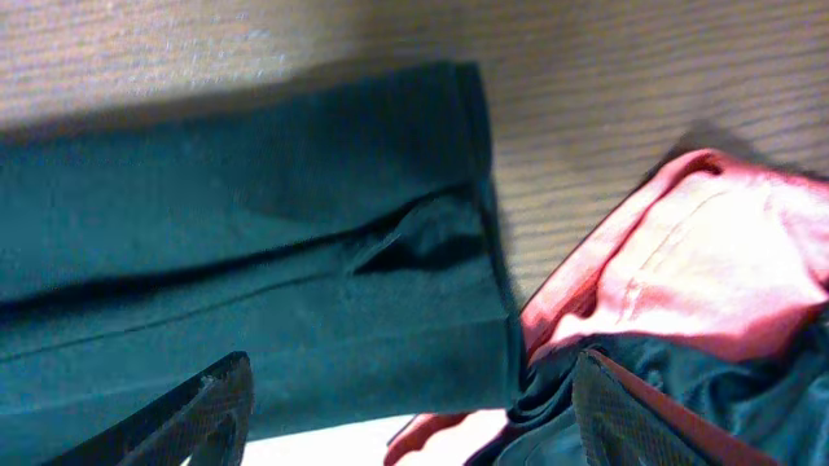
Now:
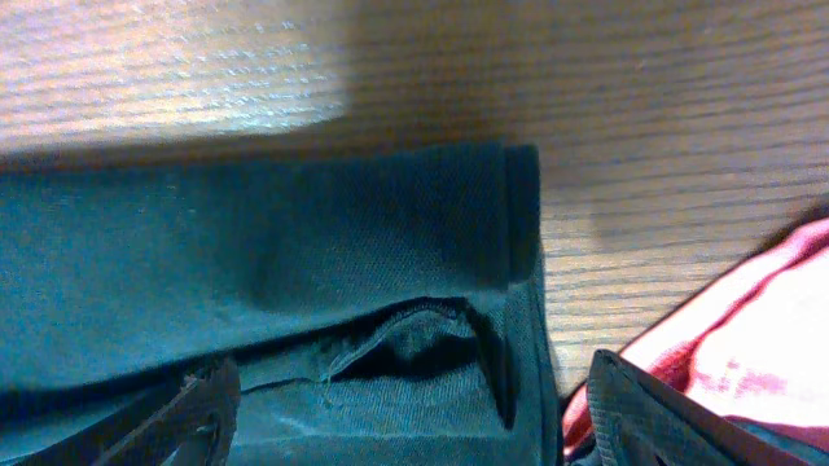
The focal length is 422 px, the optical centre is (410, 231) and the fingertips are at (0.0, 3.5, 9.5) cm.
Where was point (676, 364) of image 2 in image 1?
[588, 289]
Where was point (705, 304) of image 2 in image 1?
[603, 235]
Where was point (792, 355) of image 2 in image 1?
[674, 273]
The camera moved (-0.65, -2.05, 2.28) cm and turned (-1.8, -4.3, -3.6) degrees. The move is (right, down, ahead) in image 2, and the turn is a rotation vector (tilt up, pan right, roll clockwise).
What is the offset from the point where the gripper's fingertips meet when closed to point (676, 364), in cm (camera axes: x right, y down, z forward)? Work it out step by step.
In image 1: (588, 289)
Lens distortion: small
With the camera's turn undone = (588, 289) rotated by (1.8, 4.3, 3.6) degrees = (622, 290)
Disparity in y = 290 - 364 = -74 px
Pixels from centre = 290 - 231 = 59 px
Depth = (focal length * move down - pixels from centre * move ahead) / disparity = (422 * (-2.05) - 59 * 2.28) / (-74) = (-865.1 - 134.52) / (-74) = -999.62 / (-74) = 13.5 cm
Right of the camera = (x - centre x) * depth / focal length = (676 - 410) * 13.5 / 422 = 8.5 cm
Down from the camera = (y - centre y) * depth / focal length = (364 - 231) * 13.5 / 422 = 4.3 cm
Offset = (right, down, depth) - fingertips = (8.5, 4.3, 13.5) - (0.0, 3.5, 9.5) = (8.5, 0.8, 4.0) cm
Would the fingertips close on that exact spot? no
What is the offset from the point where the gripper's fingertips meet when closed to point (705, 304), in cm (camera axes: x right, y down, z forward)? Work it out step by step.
In image 1: (603, 235)
Lens distortion: small
With the camera's turn undone = (603, 235) rotated by (1.8, 4.3, 3.6) degrees = (642, 235)
Disparity in y = 235 - 304 = -69 px
Pixels from centre = 235 - 231 = 4 px
Depth = (focal length * move down - pixels from centre * move ahead) / disparity = (422 * (-2.05) - 4 * 2.28) / (-69) = (-865.1 - 9.12) / (-69) = -874.22 / (-69) = 12.7 cm
Right of the camera = (x - centre x) * depth / focal length = (705 - 410) * 12.7 / 422 = 8.9 cm
Down from the camera = (y - centre y) * depth / focal length = (304 - 231) * 12.7 / 422 = 2.2 cm
Offset = (right, down, depth) - fingertips = (8.9, 2.2, 12.7) - (0.0, 3.5, 9.5) = (8.9, -1.3, 3.2) cm
Would the fingertips close on that exact spot? no
